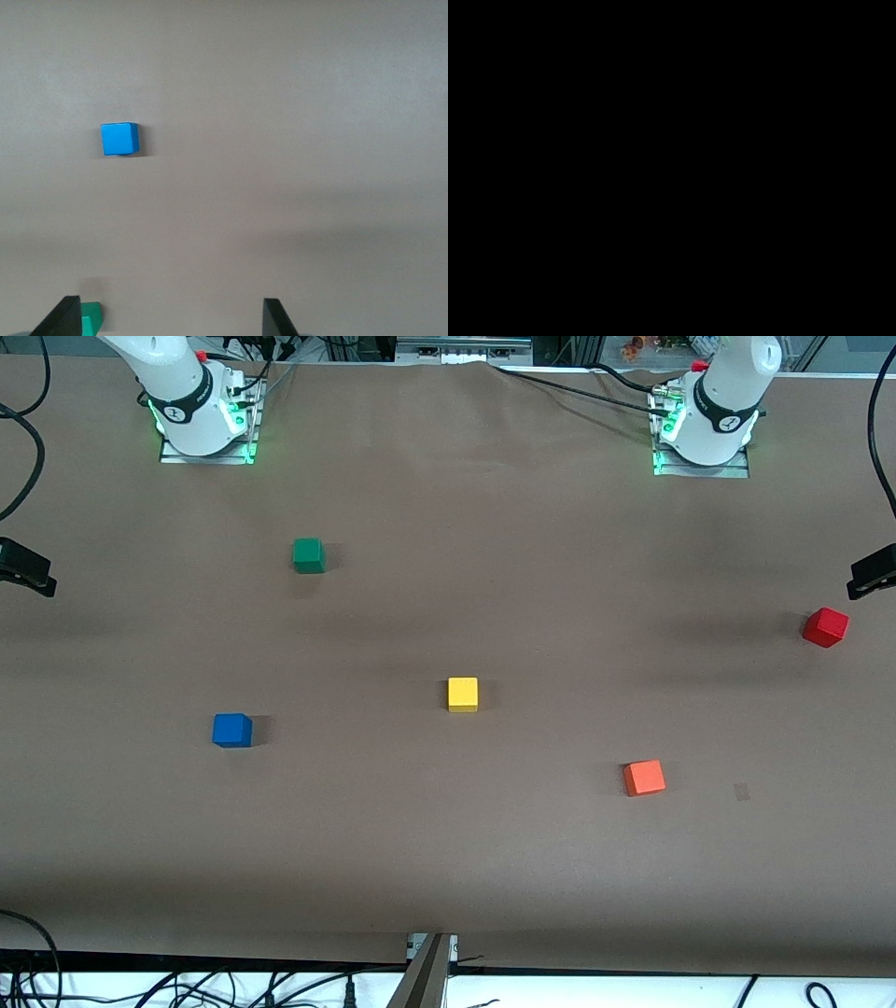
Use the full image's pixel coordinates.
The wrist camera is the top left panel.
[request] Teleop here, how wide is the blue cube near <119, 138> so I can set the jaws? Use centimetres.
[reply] roughly 6.1 cm
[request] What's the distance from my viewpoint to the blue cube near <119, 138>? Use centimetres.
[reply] The depth is 49.0 cm.
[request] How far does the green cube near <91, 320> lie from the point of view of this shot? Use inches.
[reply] That's 22.5 in.
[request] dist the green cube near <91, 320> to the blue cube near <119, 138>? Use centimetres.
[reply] Straight line: 34.0 cm.
